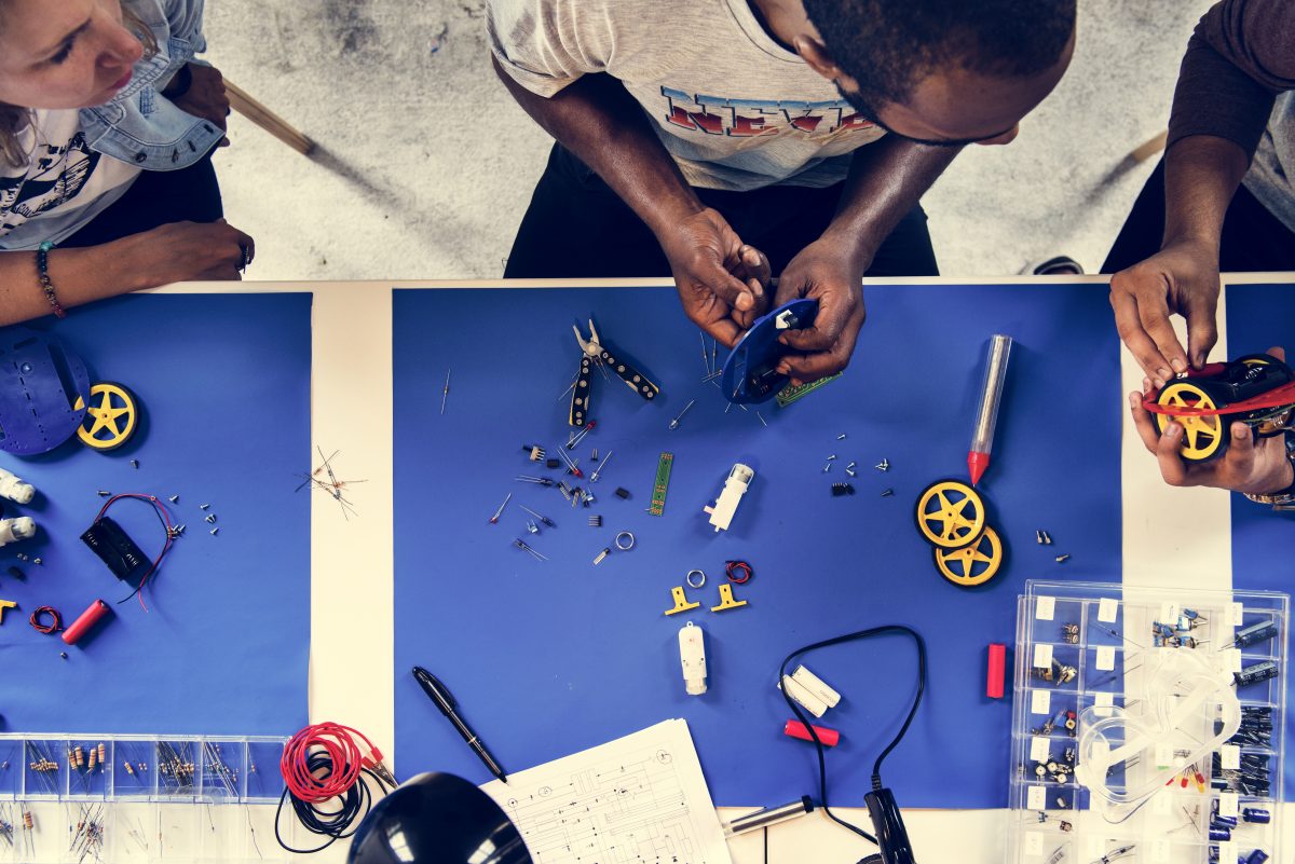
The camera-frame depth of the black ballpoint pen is 1.20 m.
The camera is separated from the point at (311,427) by 1.23 m.
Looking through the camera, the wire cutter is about 1.22 m away.
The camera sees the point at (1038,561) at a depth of 1.21 m.
